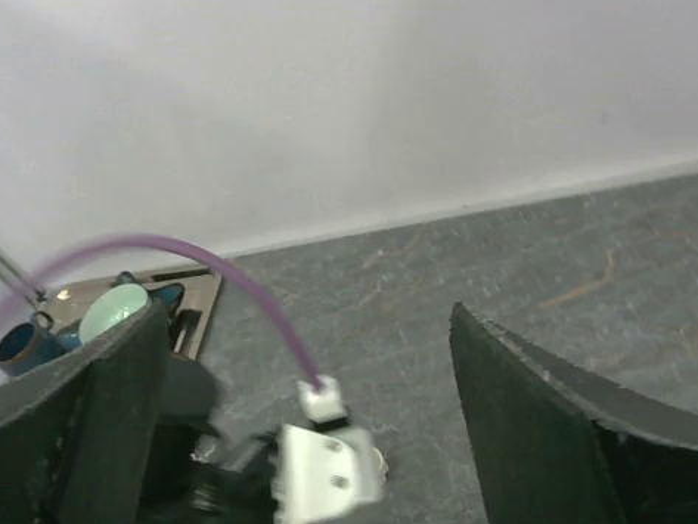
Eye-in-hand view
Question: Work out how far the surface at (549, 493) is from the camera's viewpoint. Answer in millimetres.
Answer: 91 mm

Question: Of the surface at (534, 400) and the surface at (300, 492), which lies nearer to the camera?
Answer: the surface at (534, 400)

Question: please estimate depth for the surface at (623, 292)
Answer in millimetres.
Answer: 636 mm

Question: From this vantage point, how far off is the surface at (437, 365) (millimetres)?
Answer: 653 mm

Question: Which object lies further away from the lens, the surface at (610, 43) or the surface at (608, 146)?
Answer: the surface at (608, 146)

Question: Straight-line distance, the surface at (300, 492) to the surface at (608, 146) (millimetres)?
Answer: 618 mm

